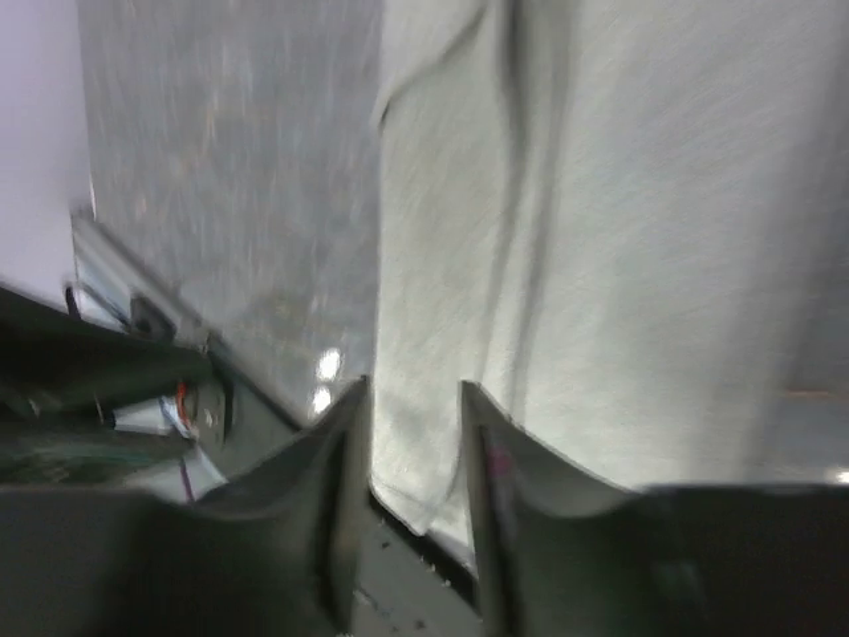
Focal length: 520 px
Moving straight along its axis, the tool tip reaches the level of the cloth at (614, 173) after 3.1 inches.
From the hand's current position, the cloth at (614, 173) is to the right.
